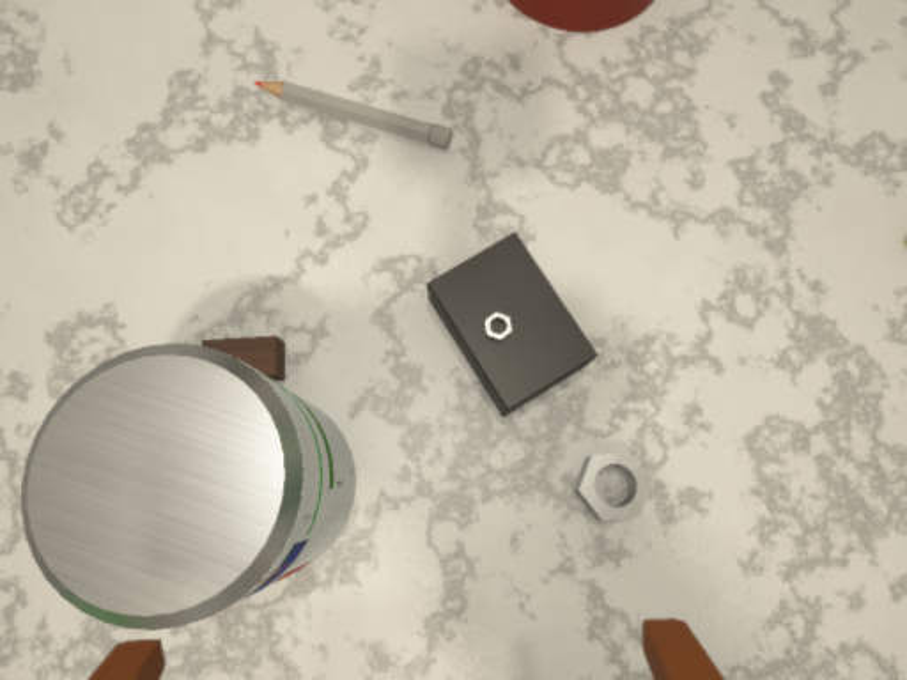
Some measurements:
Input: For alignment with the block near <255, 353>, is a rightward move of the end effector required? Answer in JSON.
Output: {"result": false}
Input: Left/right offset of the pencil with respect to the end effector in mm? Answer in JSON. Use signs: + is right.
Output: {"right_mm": -32}
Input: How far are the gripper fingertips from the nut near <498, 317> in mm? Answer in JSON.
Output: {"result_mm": 172}
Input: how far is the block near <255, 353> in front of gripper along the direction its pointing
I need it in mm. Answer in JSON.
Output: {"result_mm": 178}
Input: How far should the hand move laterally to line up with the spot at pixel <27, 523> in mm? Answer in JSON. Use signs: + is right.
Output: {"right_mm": -100}
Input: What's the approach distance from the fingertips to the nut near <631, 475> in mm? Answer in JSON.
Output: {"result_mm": 158}
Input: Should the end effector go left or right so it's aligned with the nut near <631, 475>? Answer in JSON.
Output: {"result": "right"}
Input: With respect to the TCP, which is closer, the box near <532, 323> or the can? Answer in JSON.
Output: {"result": "can"}
